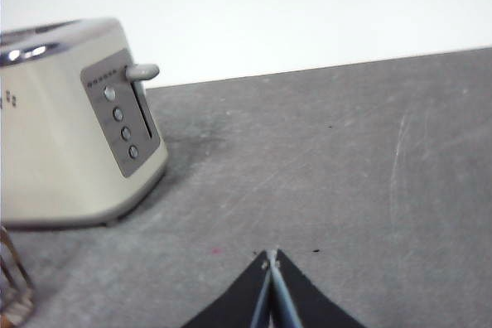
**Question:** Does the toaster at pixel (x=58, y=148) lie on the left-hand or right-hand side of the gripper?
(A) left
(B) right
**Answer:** (A)

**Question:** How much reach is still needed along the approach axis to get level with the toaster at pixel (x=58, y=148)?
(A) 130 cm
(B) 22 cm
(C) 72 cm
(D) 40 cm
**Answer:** (B)

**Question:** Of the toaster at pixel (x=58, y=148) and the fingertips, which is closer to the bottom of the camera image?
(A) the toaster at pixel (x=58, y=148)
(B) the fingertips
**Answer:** (B)

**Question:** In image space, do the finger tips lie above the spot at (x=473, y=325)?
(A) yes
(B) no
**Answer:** (A)

